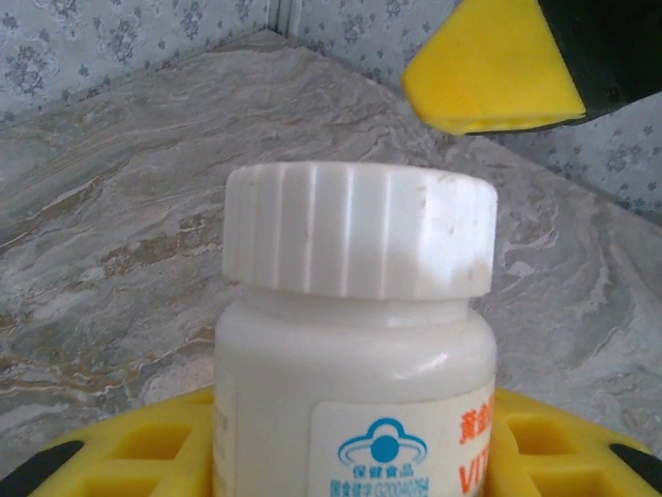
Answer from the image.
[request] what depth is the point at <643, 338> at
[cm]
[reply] 40.7 cm
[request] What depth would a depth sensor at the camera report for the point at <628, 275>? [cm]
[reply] 46.6 cm
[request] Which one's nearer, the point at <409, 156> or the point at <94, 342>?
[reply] the point at <94, 342>
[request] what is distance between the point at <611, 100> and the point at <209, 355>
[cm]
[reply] 27.6 cm
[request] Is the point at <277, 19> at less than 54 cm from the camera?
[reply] no
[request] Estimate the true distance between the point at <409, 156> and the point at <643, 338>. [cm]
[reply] 32.2 cm
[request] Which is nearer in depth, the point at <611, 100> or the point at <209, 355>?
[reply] the point at <611, 100>
